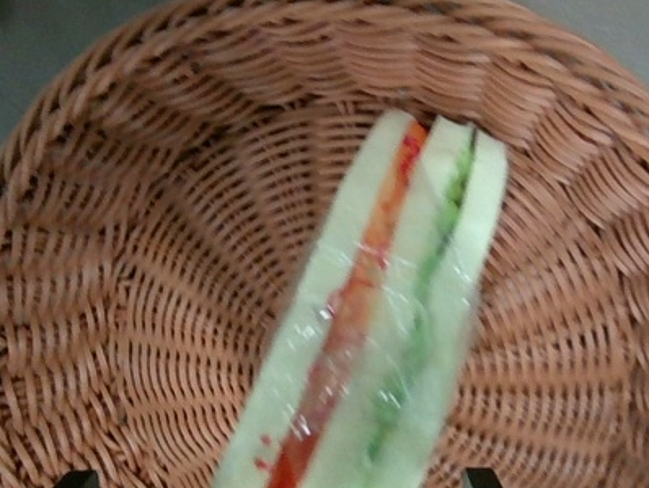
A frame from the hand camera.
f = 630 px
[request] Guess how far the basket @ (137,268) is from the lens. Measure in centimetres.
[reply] 26.3 centimetres
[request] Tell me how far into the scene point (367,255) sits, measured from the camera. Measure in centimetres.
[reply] 20.0 centimetres
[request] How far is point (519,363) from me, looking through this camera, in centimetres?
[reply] 24.0 centimetres
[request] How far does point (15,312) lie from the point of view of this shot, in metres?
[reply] 0.241 metres
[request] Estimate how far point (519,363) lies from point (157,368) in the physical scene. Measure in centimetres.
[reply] 14.8 centimetres
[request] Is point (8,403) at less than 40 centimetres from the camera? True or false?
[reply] true
